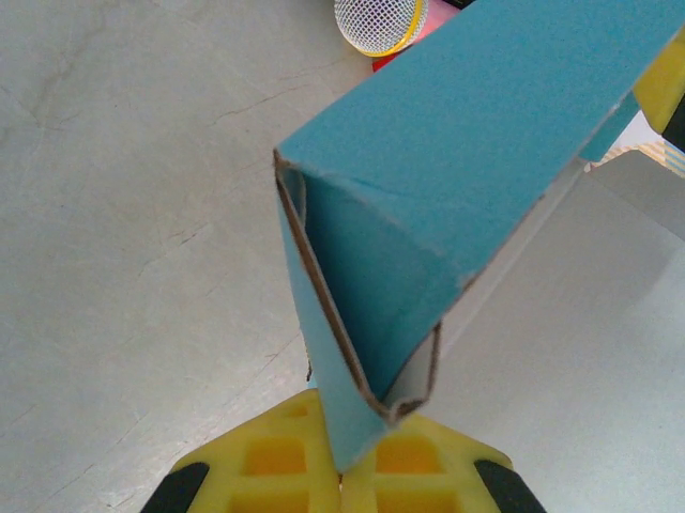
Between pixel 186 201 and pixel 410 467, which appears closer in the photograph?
pixel 410 467

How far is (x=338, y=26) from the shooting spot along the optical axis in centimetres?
25.8

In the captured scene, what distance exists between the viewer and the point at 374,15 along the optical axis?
0.228 m

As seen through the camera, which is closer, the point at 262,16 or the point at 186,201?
the point at 186,201

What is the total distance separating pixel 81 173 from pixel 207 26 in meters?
0.094

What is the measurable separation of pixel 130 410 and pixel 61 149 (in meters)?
0.111

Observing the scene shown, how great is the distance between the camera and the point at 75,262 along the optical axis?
0.538 ft

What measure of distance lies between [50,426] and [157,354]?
0.046 meters

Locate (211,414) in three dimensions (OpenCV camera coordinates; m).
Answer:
(-0.061, 0.077, 0.205)

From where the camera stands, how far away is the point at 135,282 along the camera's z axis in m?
0.180

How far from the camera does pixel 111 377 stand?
0.570 ft

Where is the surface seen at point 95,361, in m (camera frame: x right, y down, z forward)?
(-0.098, 0.042, 0.169)

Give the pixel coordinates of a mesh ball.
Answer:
(380, 21)

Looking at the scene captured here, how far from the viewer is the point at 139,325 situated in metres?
0.181

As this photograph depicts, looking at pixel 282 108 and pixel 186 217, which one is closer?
pixel 186 217

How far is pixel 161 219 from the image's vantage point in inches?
7.36

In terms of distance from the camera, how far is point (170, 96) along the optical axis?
0.189 meters

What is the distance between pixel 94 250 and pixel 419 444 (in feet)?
0.502
